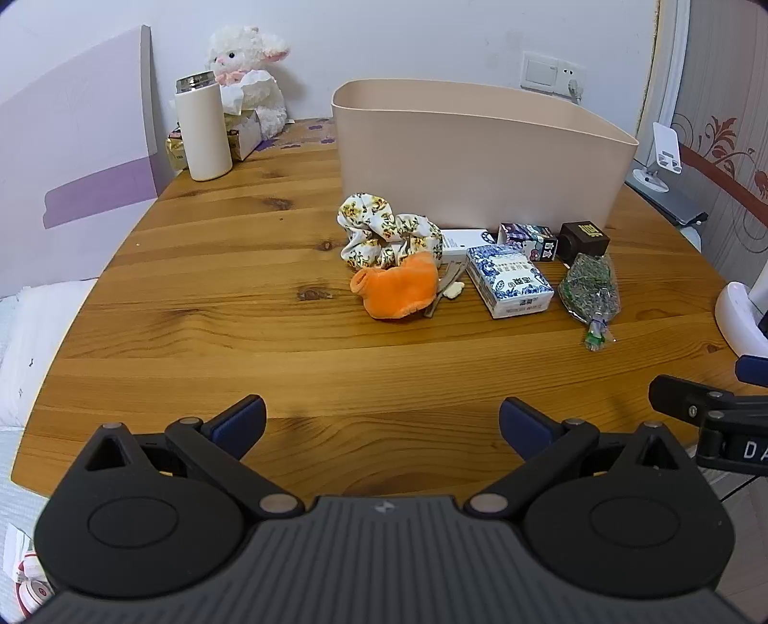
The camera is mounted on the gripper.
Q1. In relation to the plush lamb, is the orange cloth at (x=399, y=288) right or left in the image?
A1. Right.

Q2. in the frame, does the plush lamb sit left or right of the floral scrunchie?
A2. Left.

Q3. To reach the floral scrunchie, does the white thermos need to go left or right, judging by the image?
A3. Right.

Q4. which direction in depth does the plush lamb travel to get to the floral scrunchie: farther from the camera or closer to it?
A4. Closer.

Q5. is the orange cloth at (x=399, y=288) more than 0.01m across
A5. Yep.

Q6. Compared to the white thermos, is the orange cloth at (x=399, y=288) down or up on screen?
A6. Down.

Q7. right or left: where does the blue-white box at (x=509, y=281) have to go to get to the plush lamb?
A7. Left.

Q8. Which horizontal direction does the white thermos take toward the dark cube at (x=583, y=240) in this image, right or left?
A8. Right.

